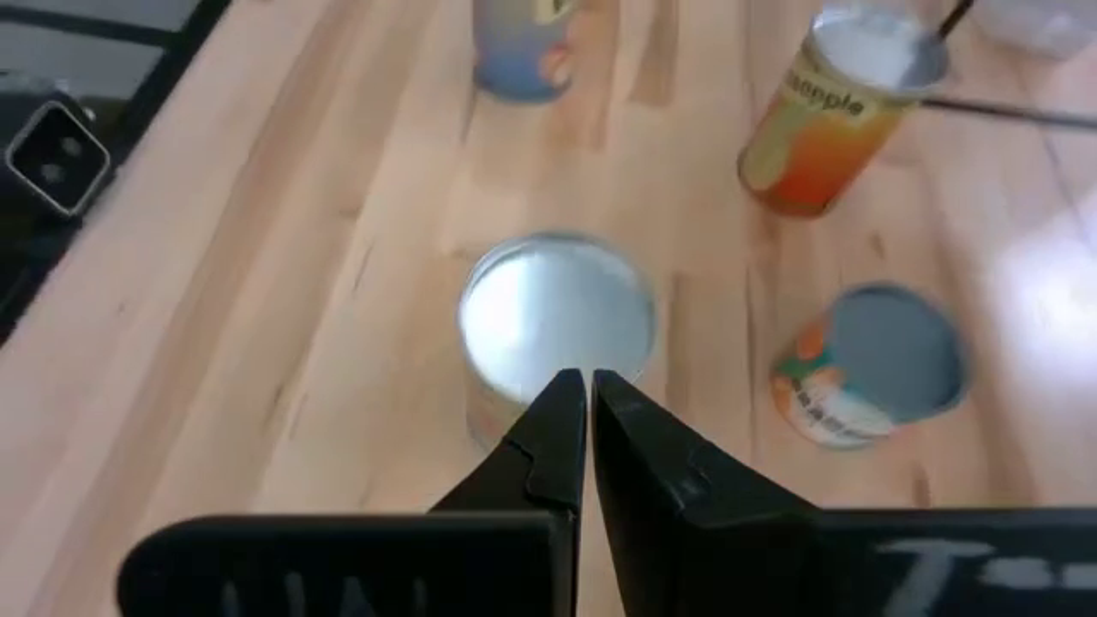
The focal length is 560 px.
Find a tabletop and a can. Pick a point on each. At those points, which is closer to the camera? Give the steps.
Tabletop: at (309, 257), depth ≈ 29.8 cm
Can: at (556, 317), depth ≈ 18.8 cm
Compare the depths: 18.8 < 29.8
Answer: can
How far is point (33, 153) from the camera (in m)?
0.267
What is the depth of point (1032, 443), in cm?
28.2
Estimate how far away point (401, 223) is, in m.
0.314
